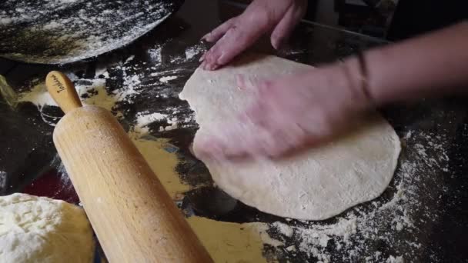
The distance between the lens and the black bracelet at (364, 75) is 62.6 cm.
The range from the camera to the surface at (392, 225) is 69.4 cm.
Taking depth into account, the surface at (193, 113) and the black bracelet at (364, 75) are 29.8 cm apart.
